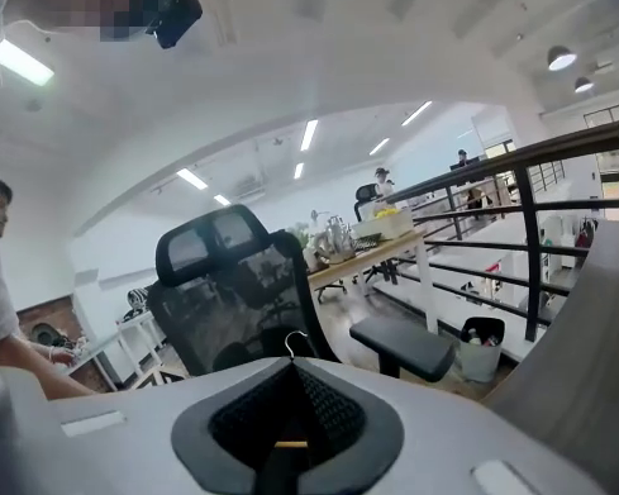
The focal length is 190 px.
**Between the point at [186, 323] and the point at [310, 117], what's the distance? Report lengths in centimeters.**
~230 centimeters

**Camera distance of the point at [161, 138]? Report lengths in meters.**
~1.56 meters

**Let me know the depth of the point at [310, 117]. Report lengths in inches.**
~78 inches

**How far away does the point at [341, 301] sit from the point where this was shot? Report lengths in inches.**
~93 inches

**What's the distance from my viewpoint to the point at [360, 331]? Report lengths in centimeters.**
~41 centimeters

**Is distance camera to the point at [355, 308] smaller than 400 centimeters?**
yes

